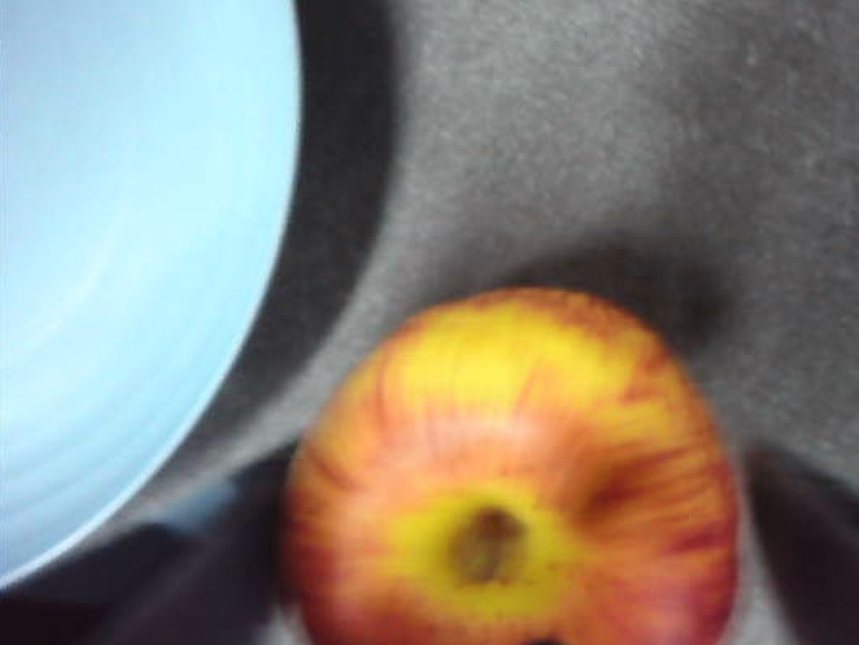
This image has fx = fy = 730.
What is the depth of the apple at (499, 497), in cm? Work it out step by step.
Actual size: about 6.2 cm
Edges: (286, 497), (734, 497)
Size in the image = 734 - 286 = 448 px
Distance from the camera = focal length * actual size / size in the image = 730 * 6.2 / 448 = 10.1 cm
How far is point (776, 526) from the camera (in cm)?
11.0
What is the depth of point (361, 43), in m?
0.151
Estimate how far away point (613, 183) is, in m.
0.154
